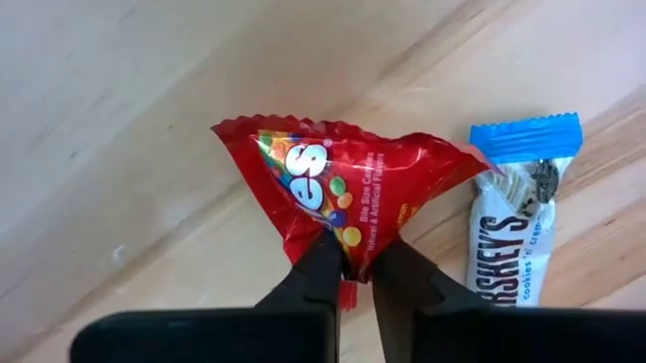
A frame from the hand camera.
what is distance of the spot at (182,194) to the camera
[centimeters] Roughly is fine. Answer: 10
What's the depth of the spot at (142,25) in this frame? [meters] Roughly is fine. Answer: 0.08
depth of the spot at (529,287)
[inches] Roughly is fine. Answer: 5
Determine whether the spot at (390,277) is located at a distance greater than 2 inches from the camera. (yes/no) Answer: yes
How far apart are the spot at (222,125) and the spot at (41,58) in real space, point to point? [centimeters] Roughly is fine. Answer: 4
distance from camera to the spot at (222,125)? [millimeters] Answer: 87
